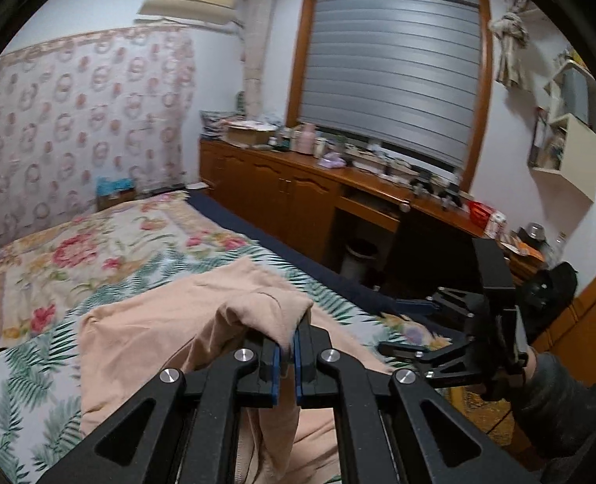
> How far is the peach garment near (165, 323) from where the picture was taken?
0.28 metres
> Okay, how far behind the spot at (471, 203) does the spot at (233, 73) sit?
0.76 metres
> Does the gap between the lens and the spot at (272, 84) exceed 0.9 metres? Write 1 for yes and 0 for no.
1
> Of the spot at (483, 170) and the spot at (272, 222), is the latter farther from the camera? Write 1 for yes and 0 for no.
1
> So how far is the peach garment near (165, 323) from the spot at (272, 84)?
2.14 metres
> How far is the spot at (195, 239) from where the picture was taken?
0.97 metres
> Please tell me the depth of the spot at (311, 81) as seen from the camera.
1.65 metres
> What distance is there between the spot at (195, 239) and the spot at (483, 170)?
1.64 metres
